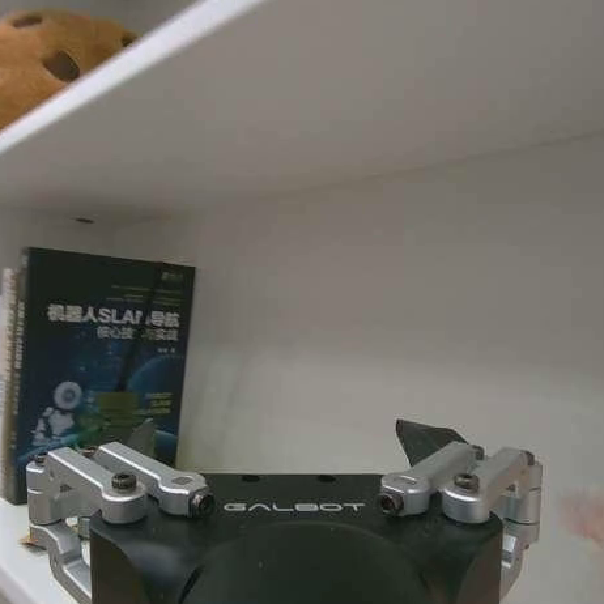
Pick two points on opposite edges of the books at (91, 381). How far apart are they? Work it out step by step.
True size ~ 18.8 cm
Edge pixels: (13, 373), (180, 392)
Size in the image = sqrt((180 - 13)**2 + (392 - 373)**2) = 168 px
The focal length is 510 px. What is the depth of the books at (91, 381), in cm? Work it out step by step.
Depth = focal length * true size / size in the image = 510 * 18.8 / 168 = 57.1 cm
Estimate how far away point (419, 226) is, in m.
0.411
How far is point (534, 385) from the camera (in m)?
0.346
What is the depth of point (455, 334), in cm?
38.6
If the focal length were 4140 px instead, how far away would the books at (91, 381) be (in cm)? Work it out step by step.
Depth = focal length * true size / size in the image = 4140 * 18.8 / 168 = 463.3 cm
